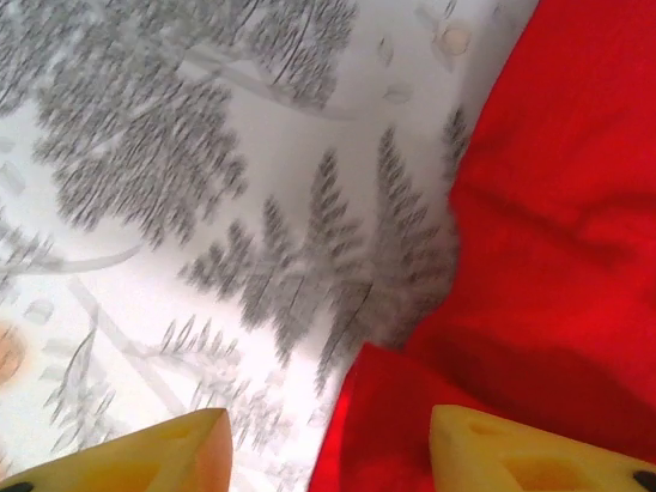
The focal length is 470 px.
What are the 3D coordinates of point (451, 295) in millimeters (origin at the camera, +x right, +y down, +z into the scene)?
(35, 14, 131)

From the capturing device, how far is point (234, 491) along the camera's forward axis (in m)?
0.136

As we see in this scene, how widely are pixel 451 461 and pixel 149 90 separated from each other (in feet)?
0.390

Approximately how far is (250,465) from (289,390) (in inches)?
1.00

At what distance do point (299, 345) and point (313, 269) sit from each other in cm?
2.2

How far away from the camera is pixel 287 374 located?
0.134 meters

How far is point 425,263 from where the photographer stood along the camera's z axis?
0.432 feet

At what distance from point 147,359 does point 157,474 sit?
7.4 centimetres

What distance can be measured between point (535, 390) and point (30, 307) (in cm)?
14.6

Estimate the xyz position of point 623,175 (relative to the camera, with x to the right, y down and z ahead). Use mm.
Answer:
(80, -19, 126)

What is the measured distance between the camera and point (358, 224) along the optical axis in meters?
0.131

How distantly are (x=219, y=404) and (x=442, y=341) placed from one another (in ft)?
0.218

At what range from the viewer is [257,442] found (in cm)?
13.5

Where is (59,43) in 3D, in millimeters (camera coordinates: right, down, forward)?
(-75, -57, 129)

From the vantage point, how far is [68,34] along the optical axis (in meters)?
0.129

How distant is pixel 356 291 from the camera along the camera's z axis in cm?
13.2

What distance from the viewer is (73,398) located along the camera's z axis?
135 millimetres

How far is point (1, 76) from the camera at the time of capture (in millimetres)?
130
